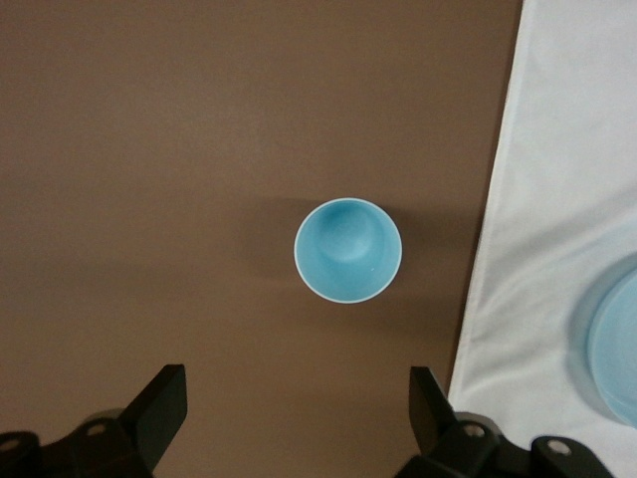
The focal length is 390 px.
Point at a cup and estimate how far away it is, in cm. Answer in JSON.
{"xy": [348, 246], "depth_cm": 35.9}
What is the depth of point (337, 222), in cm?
35.6
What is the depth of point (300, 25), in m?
0.331
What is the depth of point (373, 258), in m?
0.350
